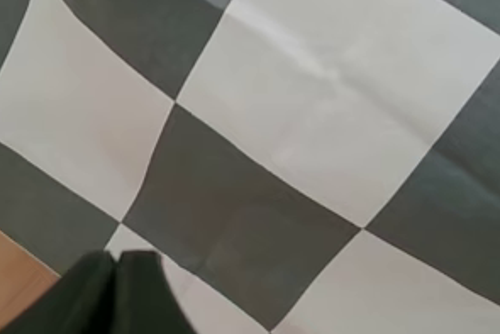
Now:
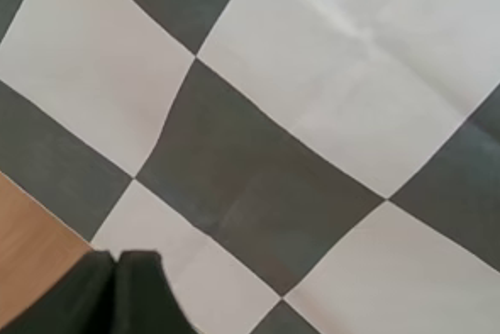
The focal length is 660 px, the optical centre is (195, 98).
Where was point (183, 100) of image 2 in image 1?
[165, 144]
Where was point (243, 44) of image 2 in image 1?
[219, 88]
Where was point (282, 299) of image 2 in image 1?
[270, 333]
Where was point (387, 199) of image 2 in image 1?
[363, 228]
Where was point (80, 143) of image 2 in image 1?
[66, 191]
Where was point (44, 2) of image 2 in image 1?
[28, 57]
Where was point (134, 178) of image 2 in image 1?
[121, 223]
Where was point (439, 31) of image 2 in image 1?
[400, 67]
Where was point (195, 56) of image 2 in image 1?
[175, 101]
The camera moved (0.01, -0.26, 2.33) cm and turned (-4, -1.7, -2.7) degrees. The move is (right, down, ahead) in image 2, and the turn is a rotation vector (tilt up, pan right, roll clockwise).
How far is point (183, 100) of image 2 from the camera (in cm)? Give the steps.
Same point in image 1: (165, 144)
Lens distortion: small
With the camera's turn undone = (165, 144) rotated by (4, 1.7, 2.7) degrees = (184, 97)
Disparity in y = 97 − 100 = -3 px, too small to triangulate
Depth ≈ 48.1 cm
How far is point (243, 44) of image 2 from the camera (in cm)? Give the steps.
Same point in image 1: (219, 88)
Lens distortion: small
With the camera's turn undone = (219, 88) rotated by (4, 1.7, 2.7) degrees = (240, 43)
Disparity in x = 240 − 243 = -3 px, too small to triangulate
Depth ≈ 43.1 cm
